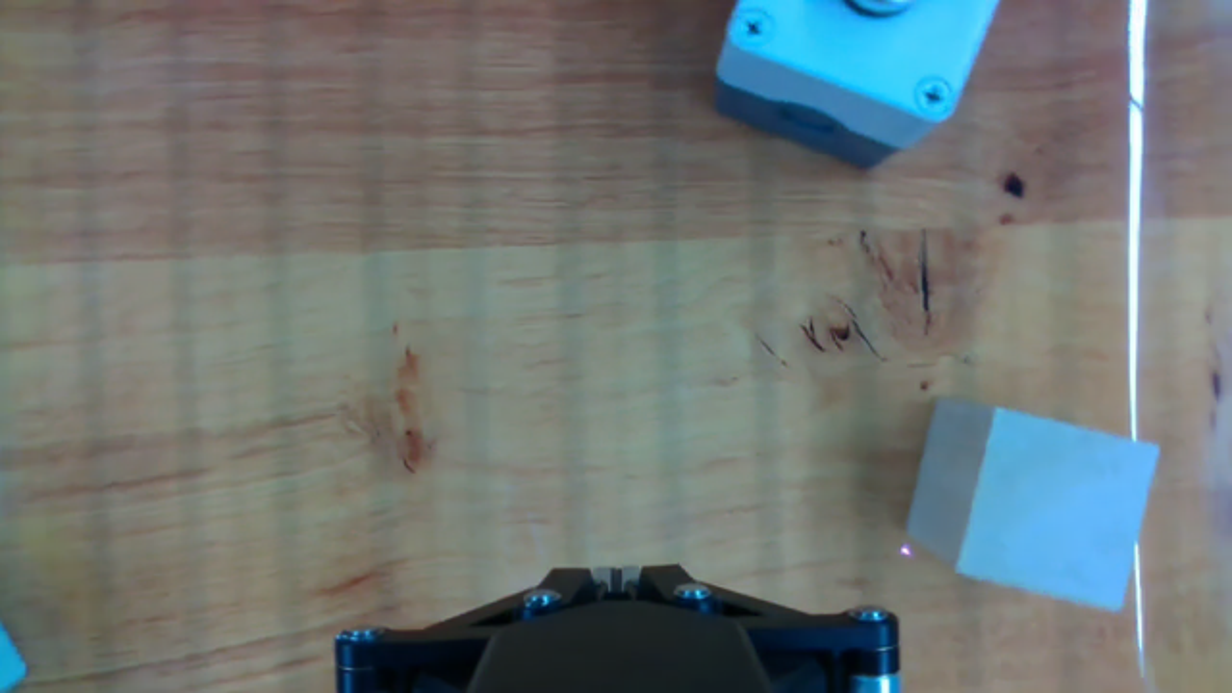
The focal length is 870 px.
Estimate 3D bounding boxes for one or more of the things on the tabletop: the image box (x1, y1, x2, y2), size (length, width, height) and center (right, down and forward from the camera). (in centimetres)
- white cube: [909, 400, 1159, 610], [6.1, 5.8, 6.1], [14.9, 5.5, 32.4] cm

